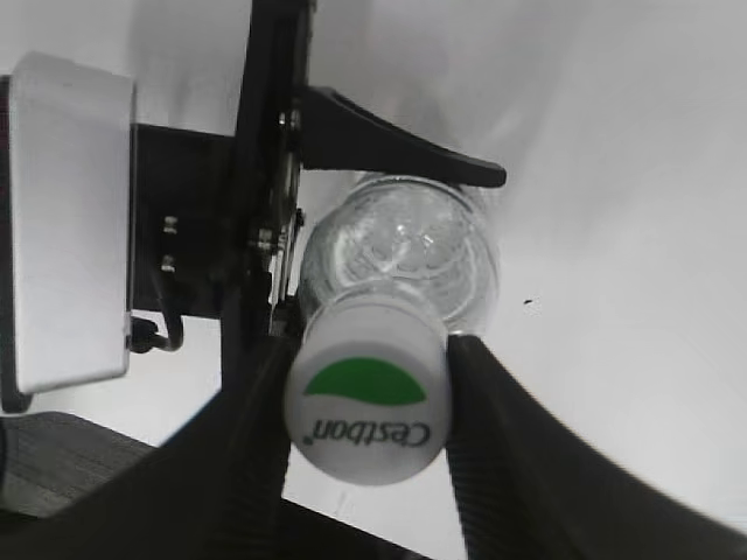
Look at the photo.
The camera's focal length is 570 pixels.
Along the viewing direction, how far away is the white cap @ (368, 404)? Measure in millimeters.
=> 101 millimeters
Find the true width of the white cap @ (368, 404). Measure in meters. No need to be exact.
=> 0.03 meters
